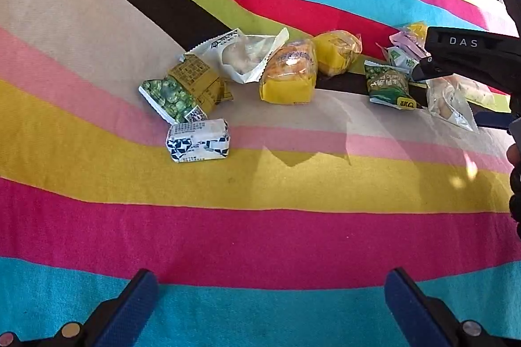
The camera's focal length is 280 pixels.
How far should the jaws open to grab the blue-white packet located at (197,140)?
=> 2.3 cm or so.
Which lies at a shorter distance from the camera: the striped tablecloth located at (274,214) or the white packet located at (242,55)?
=> Looks like the striped tablecloth.
From the camera, how far is the green-yellow pea packet located at (184,93)?
=> The camera is 15.3 cm from the green-yellow pea packet located at (184,93).
Give me the depth of the blue-white packet located at (197,140).
=> Roughly 14.7 cm.
